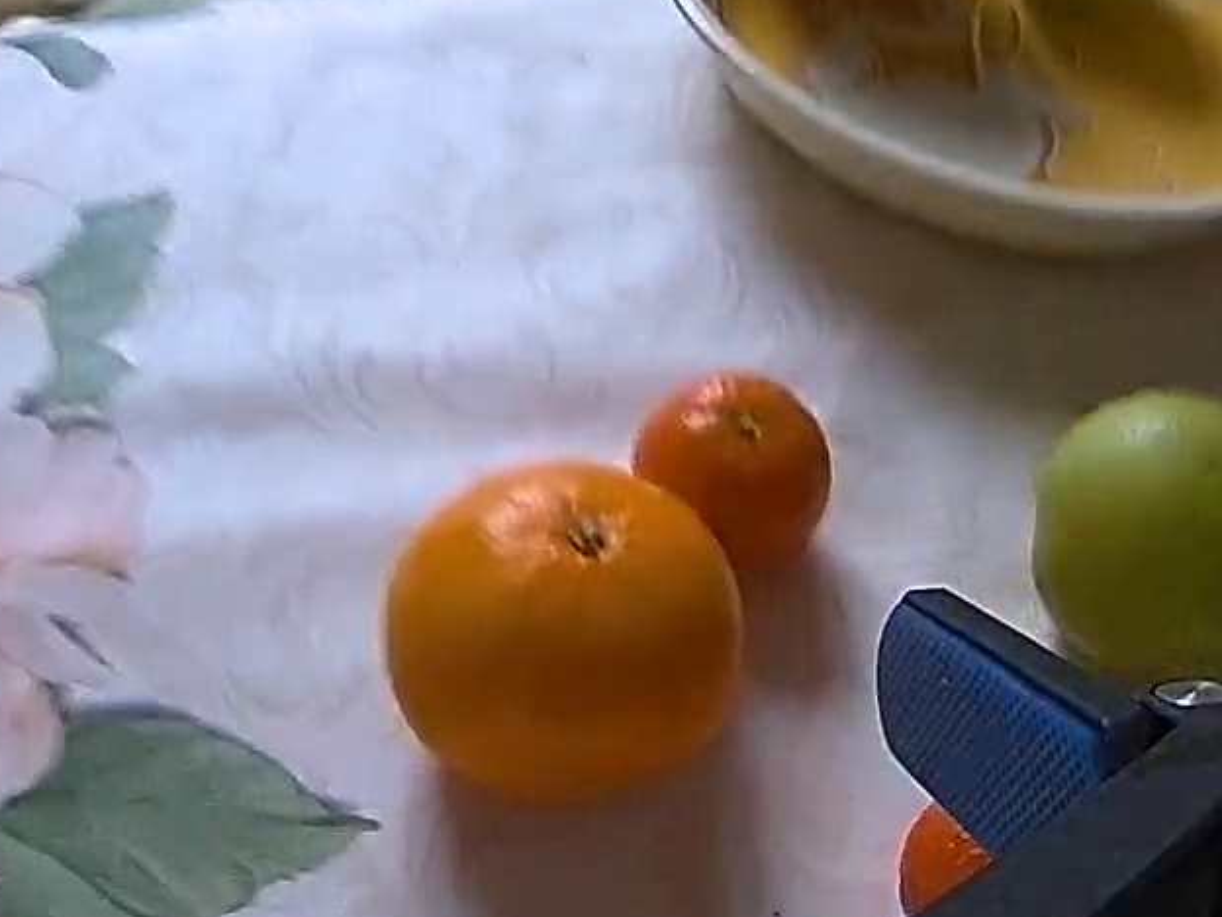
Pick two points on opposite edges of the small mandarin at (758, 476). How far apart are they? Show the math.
True span ≈ 3.7 cm
Opposite edges: (671, 392), (815, 531)
Span in the image = √((815 − 671)² + (531 − 392)²) = 200 px
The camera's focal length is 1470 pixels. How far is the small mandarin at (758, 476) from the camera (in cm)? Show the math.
Distance from the camera = focal length × true span / span in the image = 1470 × 3.7 / 200 = 27.2 cm
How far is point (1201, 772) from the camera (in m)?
0.082
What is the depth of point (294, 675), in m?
0.254
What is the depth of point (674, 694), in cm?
21.7
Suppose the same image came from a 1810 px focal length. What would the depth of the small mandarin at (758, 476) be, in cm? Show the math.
Distance from the camera = focal length × true span / span in the image = 1810 × 3.7 / 200 = 33.5 cm
